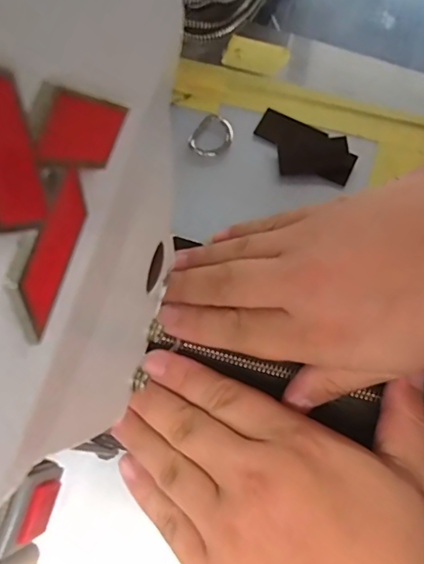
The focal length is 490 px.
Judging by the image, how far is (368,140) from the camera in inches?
11.70

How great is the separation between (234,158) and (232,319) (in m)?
0.113

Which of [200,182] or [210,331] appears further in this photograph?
[200,182]

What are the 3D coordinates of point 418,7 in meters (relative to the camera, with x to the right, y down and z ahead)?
(0.141, -0.187, 0.328)

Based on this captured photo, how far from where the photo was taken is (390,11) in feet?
1.065

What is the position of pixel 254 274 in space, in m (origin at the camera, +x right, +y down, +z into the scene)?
(0.020, -0.003, 0.227)

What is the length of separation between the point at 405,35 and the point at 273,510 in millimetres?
301

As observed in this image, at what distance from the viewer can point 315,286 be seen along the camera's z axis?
0.207 m

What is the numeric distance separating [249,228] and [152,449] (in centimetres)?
12.1

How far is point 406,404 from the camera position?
0.232m

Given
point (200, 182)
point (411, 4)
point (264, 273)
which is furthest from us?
point (411, 4)

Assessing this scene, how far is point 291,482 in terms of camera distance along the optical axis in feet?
0.653

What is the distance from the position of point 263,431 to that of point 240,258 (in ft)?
0.266

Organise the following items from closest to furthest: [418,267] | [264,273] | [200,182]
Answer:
[418,267], [264,273], [200,182]

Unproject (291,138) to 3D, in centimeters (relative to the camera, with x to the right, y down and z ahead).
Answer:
(4.8, -8.8, 29.9)

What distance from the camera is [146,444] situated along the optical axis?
23.7 cm

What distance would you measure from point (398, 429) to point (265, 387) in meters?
0.066

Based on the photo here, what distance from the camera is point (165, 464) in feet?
0.751

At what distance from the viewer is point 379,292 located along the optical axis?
197 mm

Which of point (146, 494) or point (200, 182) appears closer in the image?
point (146, 494)

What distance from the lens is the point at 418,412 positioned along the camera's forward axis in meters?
0.231

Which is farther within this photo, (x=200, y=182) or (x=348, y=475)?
(x=200, y=182)

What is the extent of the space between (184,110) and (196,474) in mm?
215
